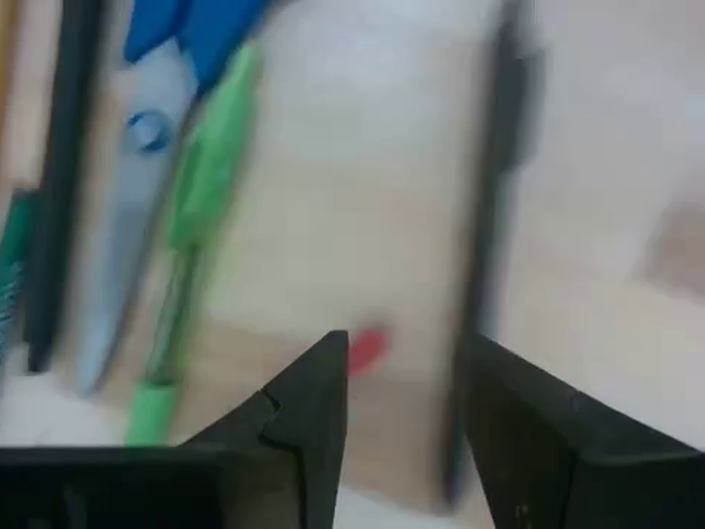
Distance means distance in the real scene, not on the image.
Straight-line distance, the spot at pixel x=635, y=77 to the spot at pixel x=290, y=218: 0.101 metres.
The distance of the spot at pixel x=272, y=110 from the spot at pixel x=683, y=112 is about 0.112 metres.
The direct distance between the spot at pixel x=491, y=72 and the spot at pixel x=434, y=457 works out to 0.112 metres.
In this image, the depth of the spot at pixel x=8, y=332 is roughly 0.142 metres.
The depth of the spot at pixel x=635, y=77 is 0.127 metres.
The distance between the lens and the spot at pixel x=683, y=112 is 0.127 metres.
